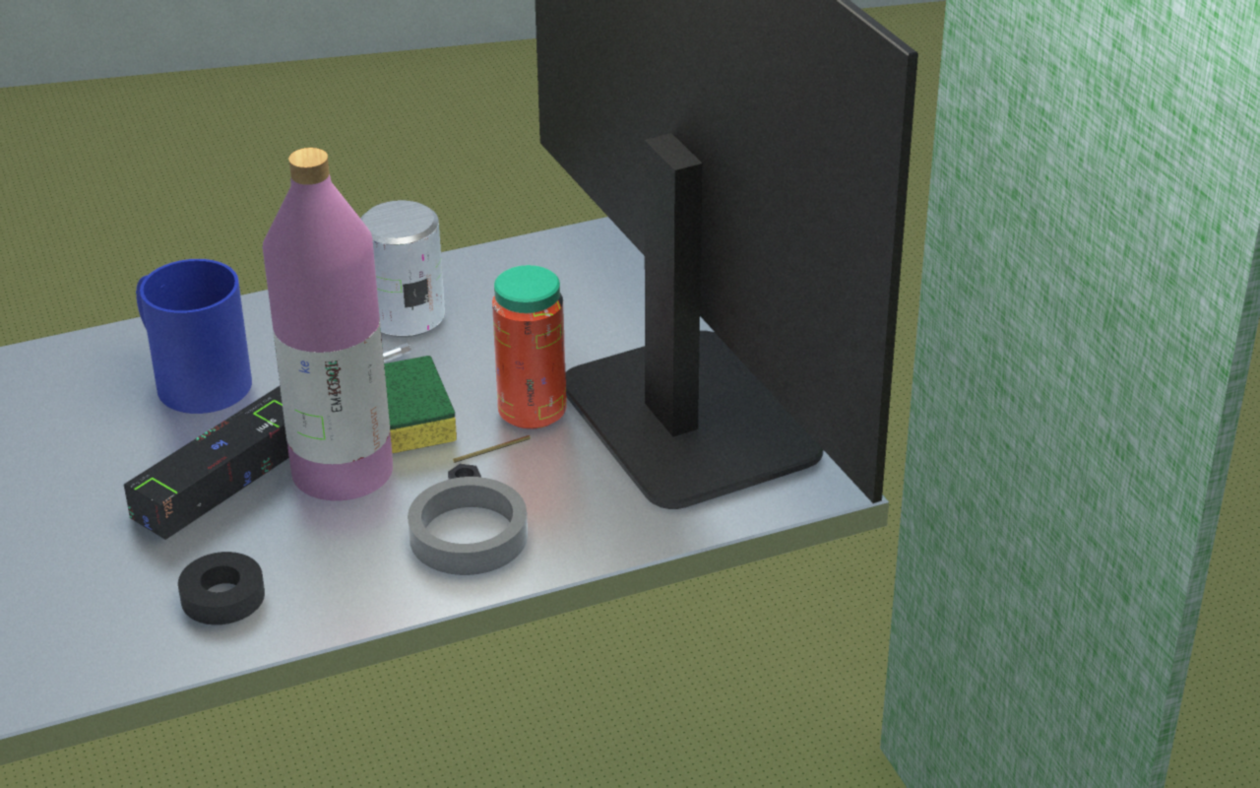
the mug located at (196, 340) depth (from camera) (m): 1.89
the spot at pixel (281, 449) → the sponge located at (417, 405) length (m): 0.12
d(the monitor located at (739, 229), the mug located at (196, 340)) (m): 0.51
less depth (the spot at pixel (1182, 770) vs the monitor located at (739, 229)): monitor located at (739, 229)
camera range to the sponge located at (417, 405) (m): 1.89
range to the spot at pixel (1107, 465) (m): 2.13
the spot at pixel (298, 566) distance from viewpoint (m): 1.76
